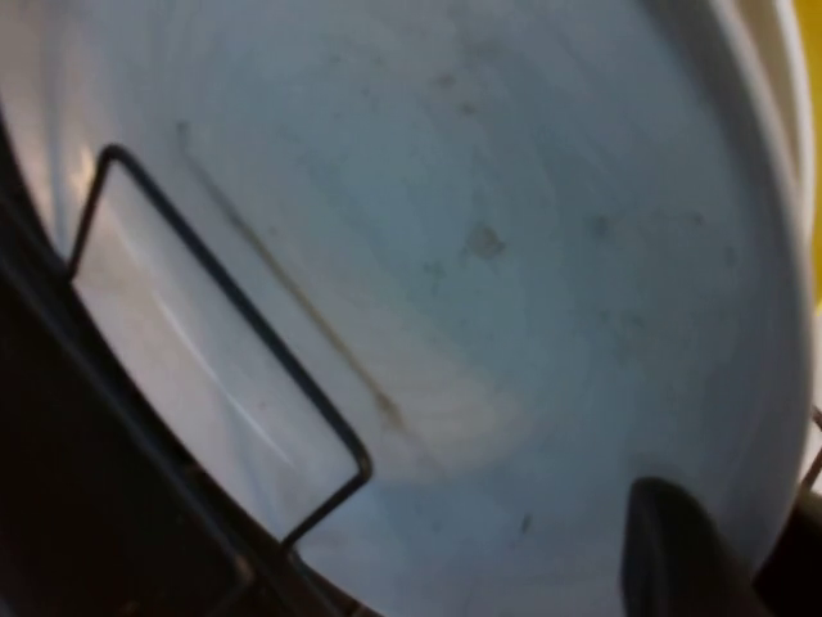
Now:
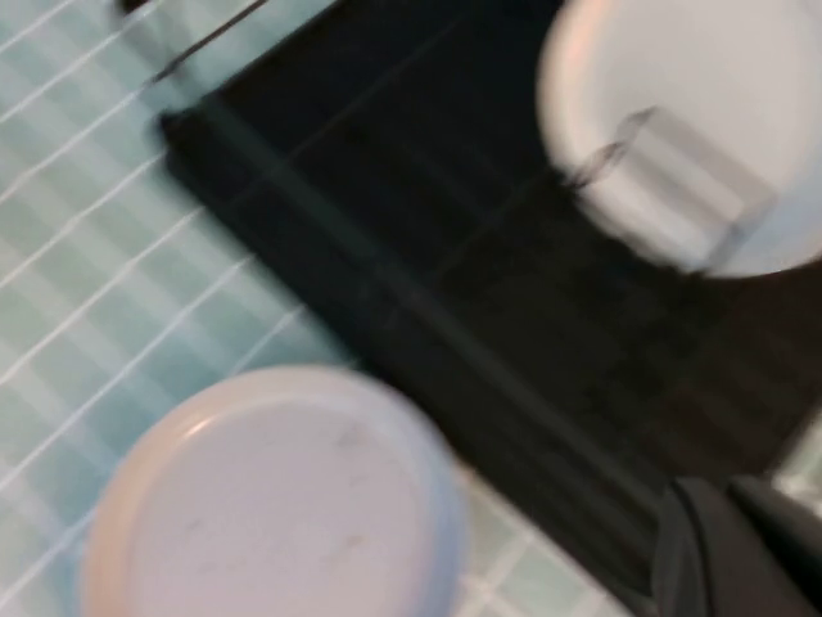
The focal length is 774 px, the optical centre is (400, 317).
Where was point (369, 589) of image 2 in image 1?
out of view
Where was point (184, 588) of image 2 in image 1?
out of view
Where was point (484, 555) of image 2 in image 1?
out of view
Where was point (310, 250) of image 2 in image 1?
out of view
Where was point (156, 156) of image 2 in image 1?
out of view
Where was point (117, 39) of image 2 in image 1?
out of view
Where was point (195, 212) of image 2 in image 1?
out of view
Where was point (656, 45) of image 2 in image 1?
out of view
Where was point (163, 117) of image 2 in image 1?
out of view
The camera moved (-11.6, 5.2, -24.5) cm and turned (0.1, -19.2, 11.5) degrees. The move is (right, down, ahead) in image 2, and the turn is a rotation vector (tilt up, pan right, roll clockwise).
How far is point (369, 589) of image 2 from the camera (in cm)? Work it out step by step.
In image 1: out of view, so can't triangulate
Estimated depth ≈ 42.7 cm
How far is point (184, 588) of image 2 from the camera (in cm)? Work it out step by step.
In image 1: out of view, so can't triangulate
Estimated depth ≈ 41.5 cm
